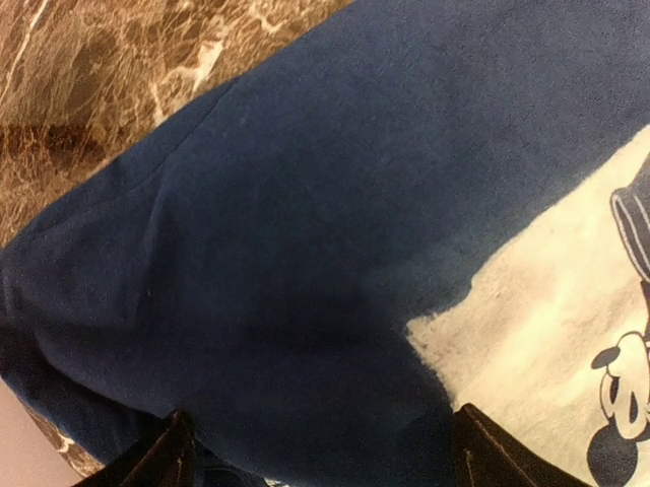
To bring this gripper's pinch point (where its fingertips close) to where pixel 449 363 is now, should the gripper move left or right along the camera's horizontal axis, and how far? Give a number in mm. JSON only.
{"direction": "right", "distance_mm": 42}

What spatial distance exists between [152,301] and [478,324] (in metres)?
0.106

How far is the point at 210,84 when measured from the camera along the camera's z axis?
113mm

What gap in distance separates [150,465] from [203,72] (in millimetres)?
123

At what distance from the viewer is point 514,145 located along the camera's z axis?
9.1 centimetres

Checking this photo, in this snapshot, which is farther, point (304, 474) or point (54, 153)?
point (54, 153)

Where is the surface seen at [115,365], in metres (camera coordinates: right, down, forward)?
(-0.069, 0.041, 0.101)

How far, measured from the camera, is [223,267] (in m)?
0.099

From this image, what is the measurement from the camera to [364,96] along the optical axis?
0.089 metres

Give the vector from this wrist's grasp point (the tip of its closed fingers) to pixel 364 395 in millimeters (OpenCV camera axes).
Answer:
(12, -10, 4)

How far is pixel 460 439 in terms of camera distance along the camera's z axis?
0.078 m

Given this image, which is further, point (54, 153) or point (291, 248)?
point (54, 153)

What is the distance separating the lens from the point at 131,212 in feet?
0.337

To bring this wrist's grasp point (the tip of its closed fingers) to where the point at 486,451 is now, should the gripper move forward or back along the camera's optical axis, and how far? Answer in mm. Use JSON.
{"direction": "back", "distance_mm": 27}

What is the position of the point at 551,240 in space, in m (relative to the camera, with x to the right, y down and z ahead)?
(0.079, -0.001, 0.099)

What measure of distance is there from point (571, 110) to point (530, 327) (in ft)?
0.245

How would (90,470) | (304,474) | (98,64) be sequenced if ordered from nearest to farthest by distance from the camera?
1. (304,474)
2. (98,64)
3. (90,470)

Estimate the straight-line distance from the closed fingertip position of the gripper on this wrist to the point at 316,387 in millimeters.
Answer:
13

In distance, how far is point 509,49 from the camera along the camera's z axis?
0.084 metres

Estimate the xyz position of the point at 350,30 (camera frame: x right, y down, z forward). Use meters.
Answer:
(0.010, -0.062, 0.087)

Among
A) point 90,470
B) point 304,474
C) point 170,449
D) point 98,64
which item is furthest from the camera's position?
point 90,470

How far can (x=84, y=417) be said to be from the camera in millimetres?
98

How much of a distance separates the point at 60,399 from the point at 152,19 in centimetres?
15.4

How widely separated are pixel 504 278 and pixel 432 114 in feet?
0.187

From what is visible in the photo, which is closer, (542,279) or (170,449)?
(170,449)

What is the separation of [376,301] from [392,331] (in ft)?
0.036

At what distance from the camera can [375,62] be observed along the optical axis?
0.087 metres
